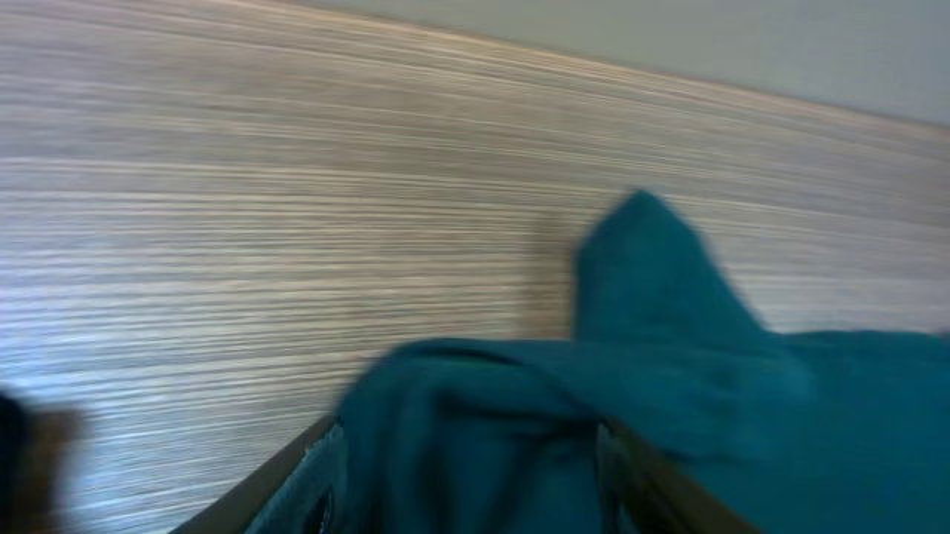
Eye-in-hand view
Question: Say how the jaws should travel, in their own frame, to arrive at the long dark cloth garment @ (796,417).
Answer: right 13.2 cm, then down 6.9 cm, then forward 7.8 cm

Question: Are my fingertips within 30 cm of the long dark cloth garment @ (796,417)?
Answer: yes

